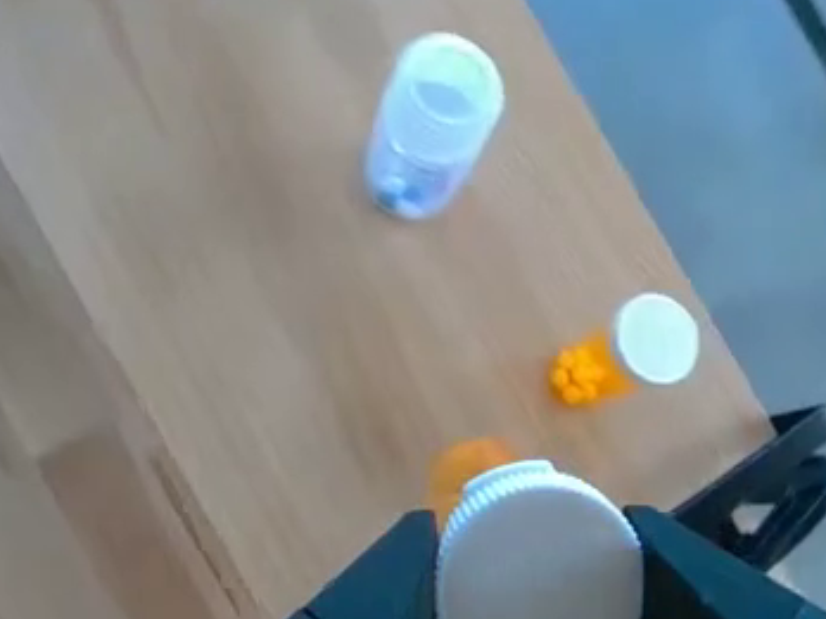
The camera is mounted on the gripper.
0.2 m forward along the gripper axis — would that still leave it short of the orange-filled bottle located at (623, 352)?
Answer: No.
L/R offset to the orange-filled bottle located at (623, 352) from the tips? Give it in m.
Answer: Right by 0.034 m.
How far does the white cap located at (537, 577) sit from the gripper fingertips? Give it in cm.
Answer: About 1.6 cm.
